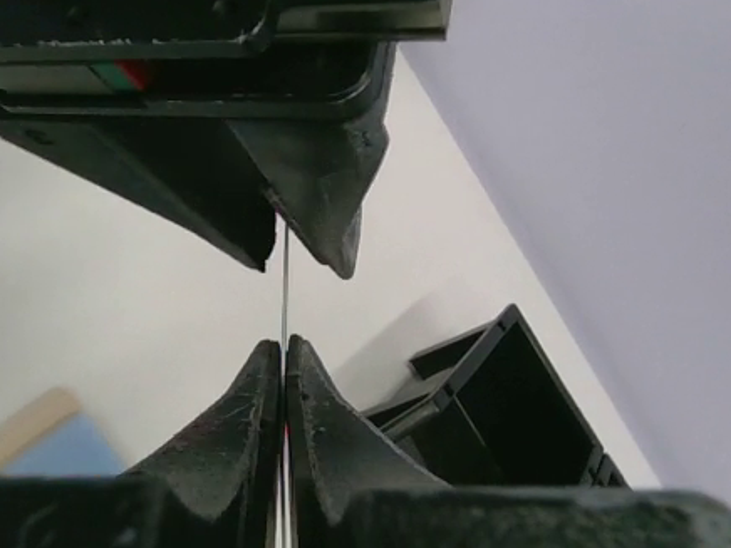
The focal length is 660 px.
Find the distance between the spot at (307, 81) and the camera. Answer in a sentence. The spot at (307, 81) has a depth from the camera of 83 mm.
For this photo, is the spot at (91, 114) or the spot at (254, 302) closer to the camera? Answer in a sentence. Checking the spot at (91, 114) against the spot at (254, 302), the one with less depth is the spot at (91, 114).
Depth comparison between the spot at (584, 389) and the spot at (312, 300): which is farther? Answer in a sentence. Measured from the camera, the farther of the spot at (584, 389) and the spot at (312, 300) is the spot at (584, 389).
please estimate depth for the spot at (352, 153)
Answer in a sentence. The distance between the camera and the spot at (352, 153) comes out to 97 mm.
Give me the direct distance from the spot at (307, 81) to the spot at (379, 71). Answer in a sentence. The spot at (379, 71) lies at a distance from the spot at (307, 81) of about 10 mm.
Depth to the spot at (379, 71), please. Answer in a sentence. The estimated depth of the spot at (379, 71) from the camera is 86 mm.
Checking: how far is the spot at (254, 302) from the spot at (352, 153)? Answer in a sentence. Measured point to point, the spot at (254, 302) and the spot at (352, 153) are 307 mm apart.
